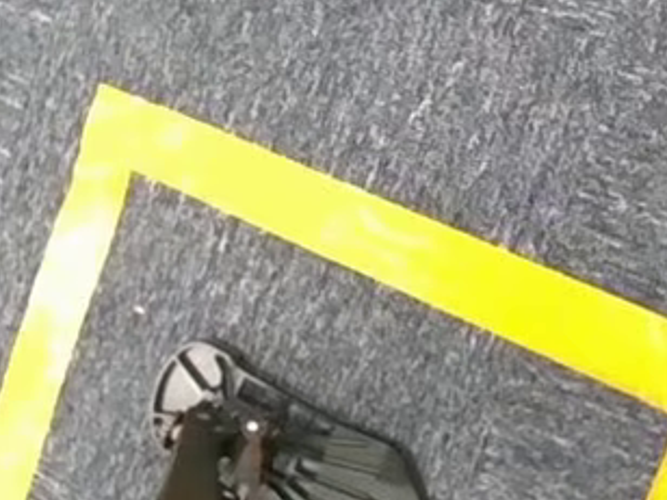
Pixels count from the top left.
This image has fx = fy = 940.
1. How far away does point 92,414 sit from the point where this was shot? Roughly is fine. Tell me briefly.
About 776 mm.
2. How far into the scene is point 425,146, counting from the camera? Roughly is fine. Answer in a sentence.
It's roughly 640 mm from the lens.
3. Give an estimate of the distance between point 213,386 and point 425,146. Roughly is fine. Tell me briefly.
Around 234 mm.
